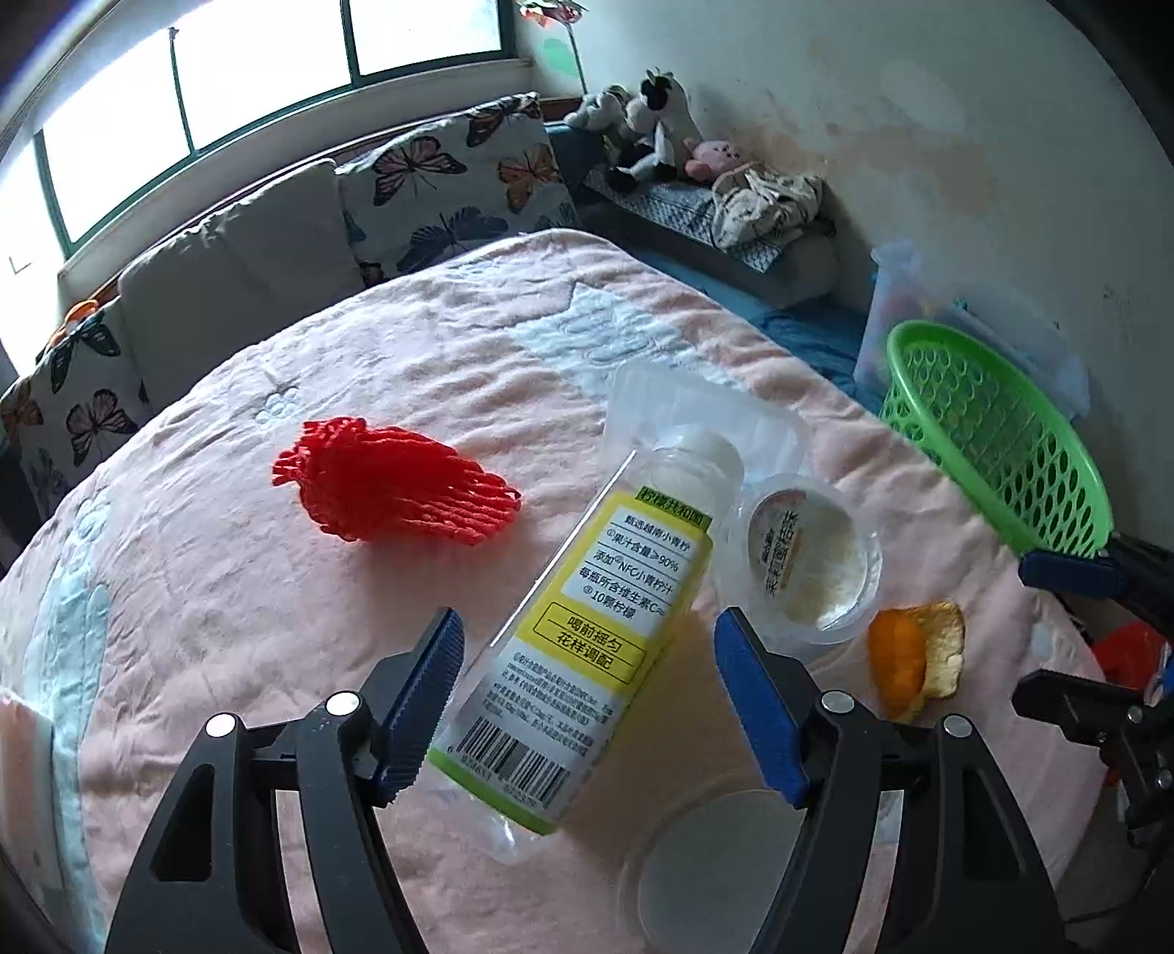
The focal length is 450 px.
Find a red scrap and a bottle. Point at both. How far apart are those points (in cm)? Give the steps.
Red scrap: at (368, 485), depth ≈ 18.2 cm
Bottle: at (536, 710), depth ≈ 10.5 cm
Difference in the image plane ≈ 10.1 cm
Depth difference = 18.2 - 10.5 = 7.7 cm
Distance = √(difference in the image plane² + depth difference²) = √(10.1² + 7.7²) = 12.7 cm
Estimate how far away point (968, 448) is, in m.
0.356
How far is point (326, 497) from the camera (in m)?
0.171
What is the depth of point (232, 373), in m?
0.315
